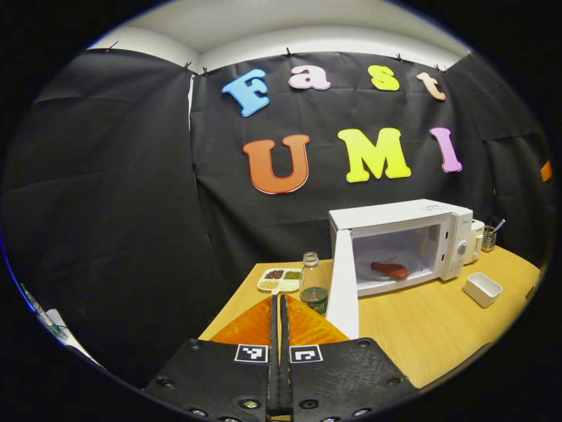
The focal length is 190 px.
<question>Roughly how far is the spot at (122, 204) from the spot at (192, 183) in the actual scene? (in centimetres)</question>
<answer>approximately 35.7 cm</answer>
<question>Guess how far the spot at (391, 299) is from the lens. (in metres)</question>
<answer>approximately 0.388 m</answer>
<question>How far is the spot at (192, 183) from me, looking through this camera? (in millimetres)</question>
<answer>approximately 797 mm</answer>
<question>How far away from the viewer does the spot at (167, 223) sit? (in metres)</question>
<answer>approximately 0.672 m</answer>
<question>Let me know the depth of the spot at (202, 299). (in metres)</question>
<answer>approximately 0.754 m</answer>
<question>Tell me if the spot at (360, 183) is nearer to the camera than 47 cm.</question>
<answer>no</answer>
